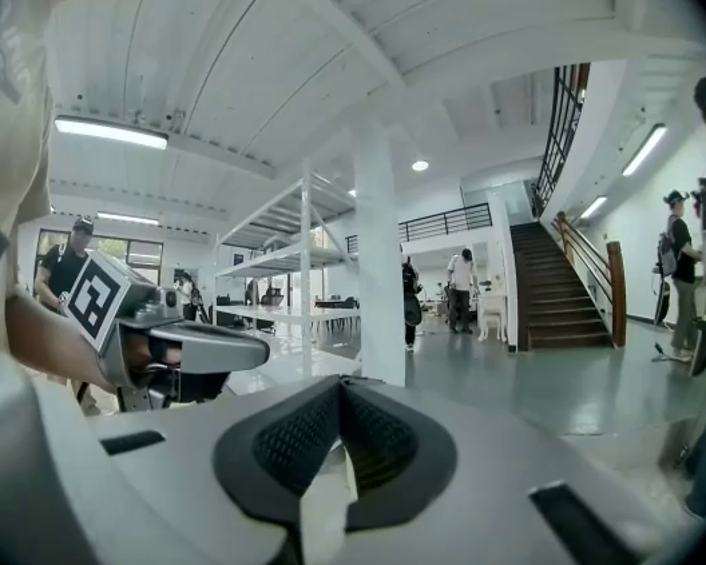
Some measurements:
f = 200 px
### Distance of the surface at column 282, row 227 from the lens? I need it in metres.
The surface at column 282, row 227 is at a depth of 1.94 meters.

### Distance of the surface at column 268, row 171 from the lens? I need it in metres.
The surface at column 268, row 171 is at a depth of 2.32 meters.

### Distance of the surface at column 322, row 194 from the lens? I need it in metres.
The surface at column 322, row 194 is at a depth of 1.34 meters.

### Distance of the surface at column 487, row 174 from the lens? I need it in metres.
The surface at column 487, row 174 is at a depth of 5.89 meters.

### Distance of the surface at column 199, row 104 from the lens? I need it in metres.
The surface at column 199, row 104 is at a depth of 1.16 meters.

### Distance of the surface at column 246, row 172 from the lens? I need it in metres.
The surface at column 246, row 172 is at a depth of 2.14 meters.

### How far is the surface at column 515, row 271 from where the picture was taken? I need it in metres.
The estimated depth of the surface at column 515, row 271 from the camera is 2.30 meters.

